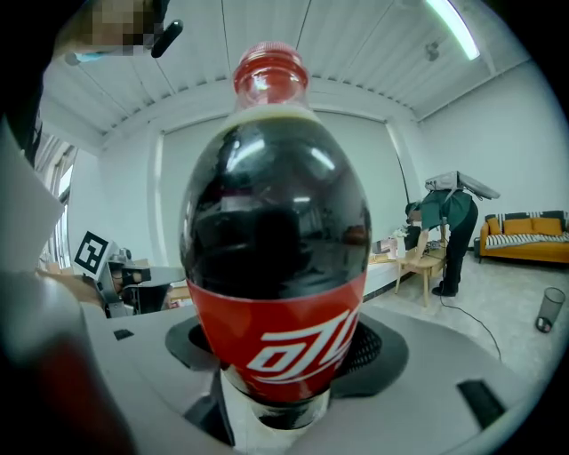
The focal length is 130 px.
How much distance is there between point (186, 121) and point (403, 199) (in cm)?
343.7

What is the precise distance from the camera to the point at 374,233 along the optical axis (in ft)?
5.398

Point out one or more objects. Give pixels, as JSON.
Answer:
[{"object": "bottle", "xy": [275, 267]}]

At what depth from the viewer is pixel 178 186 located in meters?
1.277

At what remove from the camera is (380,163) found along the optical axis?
5.706 ft

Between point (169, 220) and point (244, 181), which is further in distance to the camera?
point (169, 220)

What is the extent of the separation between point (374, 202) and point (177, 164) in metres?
2.618

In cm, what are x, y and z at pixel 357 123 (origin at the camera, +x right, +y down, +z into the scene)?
(117.7, -168.1, 169.1)

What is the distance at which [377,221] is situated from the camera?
1.665 meters

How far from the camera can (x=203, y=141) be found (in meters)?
1.321

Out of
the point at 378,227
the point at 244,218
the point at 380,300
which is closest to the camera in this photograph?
the point at 244,218

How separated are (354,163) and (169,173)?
94.03 inches

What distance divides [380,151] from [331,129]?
36.42 inches

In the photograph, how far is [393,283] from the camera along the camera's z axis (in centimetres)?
138.3

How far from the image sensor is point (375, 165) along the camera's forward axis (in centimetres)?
171.1

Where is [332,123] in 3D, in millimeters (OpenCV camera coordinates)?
(685, -1526, 1603)

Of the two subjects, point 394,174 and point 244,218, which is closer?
point 244,218

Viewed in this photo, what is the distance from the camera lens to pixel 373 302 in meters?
1.247
